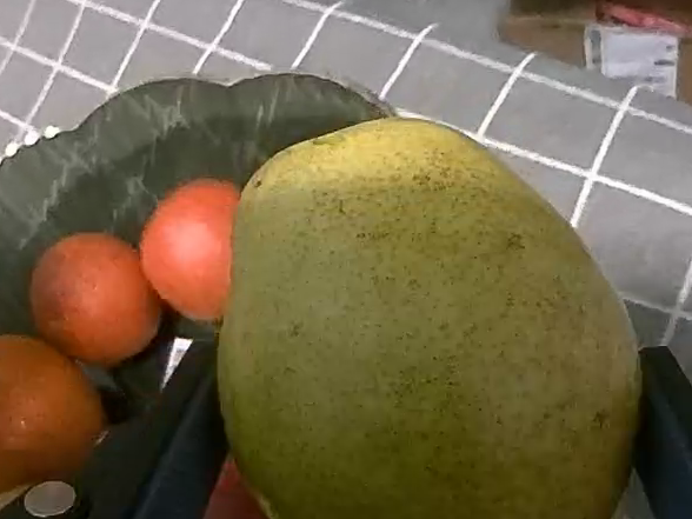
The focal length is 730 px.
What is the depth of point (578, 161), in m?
0.233
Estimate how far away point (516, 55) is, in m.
0.261
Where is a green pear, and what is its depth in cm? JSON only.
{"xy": [430, 372], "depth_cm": 8.2}
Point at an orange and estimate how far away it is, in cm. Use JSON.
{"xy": [90, 298], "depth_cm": 20.8}
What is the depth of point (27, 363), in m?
0.194
